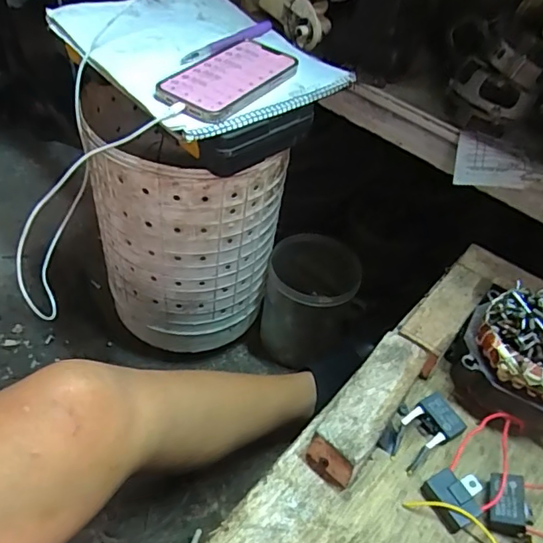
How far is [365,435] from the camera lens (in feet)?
1.196

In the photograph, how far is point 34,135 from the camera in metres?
1.168

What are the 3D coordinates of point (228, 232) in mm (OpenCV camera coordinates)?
(-51, -46, 607)

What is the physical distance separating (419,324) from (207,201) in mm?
264

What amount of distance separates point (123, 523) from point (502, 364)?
501 mm

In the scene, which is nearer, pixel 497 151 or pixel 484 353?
pixel 484 353

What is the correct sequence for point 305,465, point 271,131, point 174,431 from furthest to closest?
point 271,131, point 174,431, point 305,465

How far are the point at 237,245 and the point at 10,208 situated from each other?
603mm

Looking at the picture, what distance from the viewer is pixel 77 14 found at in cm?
59.8

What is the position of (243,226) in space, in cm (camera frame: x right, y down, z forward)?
(-3.3, -5.4, 61.4)

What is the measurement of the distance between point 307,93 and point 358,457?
36.9 cm

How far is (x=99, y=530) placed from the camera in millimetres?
625

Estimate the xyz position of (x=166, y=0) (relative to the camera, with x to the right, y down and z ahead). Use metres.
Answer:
(-0.138, -0.354, 0.664)

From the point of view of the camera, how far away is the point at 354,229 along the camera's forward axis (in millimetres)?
786

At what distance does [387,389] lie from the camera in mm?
394

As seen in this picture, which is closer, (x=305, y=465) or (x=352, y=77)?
(x=305, y=465)

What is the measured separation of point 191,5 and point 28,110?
2.113 ft

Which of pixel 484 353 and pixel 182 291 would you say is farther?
pixel 182 291

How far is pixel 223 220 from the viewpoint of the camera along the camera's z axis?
59.0 cm

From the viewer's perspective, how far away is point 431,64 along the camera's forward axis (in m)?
0.640

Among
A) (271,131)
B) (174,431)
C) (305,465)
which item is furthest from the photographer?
(271,131)

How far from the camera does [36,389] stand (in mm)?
391

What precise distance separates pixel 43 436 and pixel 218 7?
0.556 m
